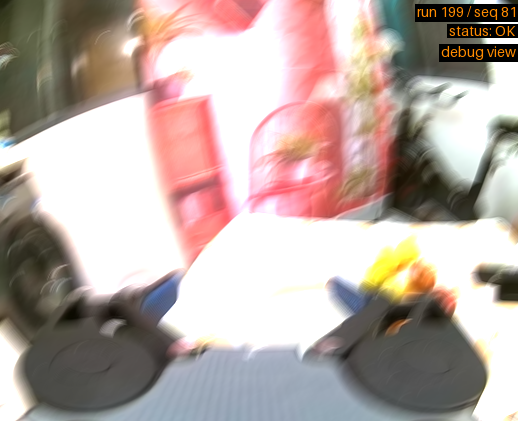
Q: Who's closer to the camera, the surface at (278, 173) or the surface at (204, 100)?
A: surface at (204, 100)
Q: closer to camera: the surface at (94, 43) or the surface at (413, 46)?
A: surface at (94, 43)
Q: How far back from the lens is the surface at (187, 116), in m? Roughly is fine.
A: 0.77
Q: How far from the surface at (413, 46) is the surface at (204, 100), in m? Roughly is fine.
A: 1.75
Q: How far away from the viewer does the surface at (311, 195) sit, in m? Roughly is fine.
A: 1.13
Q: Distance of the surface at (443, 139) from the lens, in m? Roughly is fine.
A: 1.21
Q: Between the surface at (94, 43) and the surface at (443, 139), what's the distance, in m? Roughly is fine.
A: 2.20
